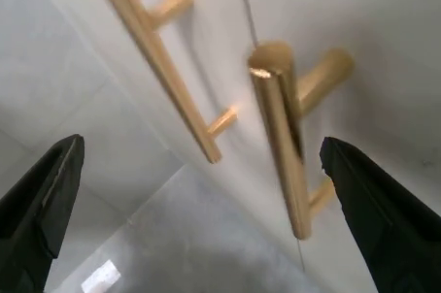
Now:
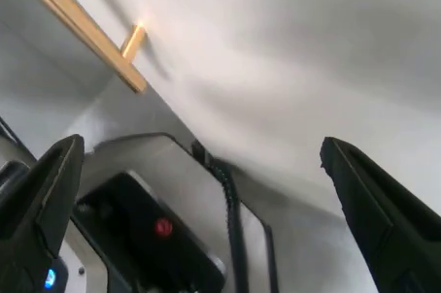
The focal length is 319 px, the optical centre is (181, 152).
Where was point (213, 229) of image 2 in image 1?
out of view
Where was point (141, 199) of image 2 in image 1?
out of view
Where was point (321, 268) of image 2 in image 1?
out of view
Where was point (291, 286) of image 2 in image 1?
out of view
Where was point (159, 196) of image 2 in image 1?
out of view
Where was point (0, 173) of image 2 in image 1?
out of view
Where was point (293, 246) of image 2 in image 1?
out of view
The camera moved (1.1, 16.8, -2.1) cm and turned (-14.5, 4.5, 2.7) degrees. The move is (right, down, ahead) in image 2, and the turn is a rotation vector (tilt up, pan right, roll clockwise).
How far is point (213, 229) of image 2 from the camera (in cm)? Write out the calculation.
Same point in image 1: out of view, so can't triangulate
Estimated depth ≈ 58.6 cm
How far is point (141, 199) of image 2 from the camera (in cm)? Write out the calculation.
Same point in image 1: out of view, so can't triangulate
Estimated depth ≈ 61.4 cm
